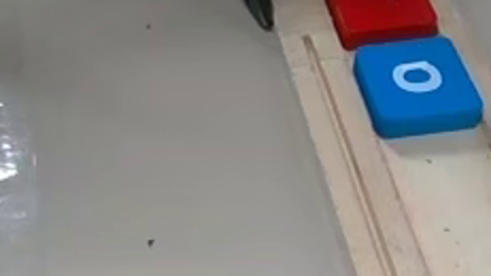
Question: Tell me if the blue block located at [417, 88] would slide into a 10 millimeters opening without touching the sides.
Answer: no

Question: In this picture, how far from the camera is the blue block located at [417, 88]?
Answer: 249 millimeters

